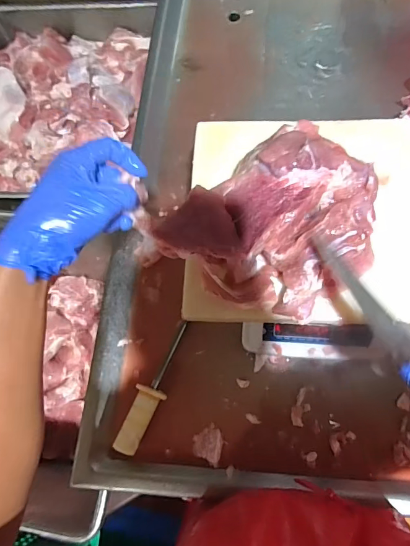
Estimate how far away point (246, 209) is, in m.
0.367
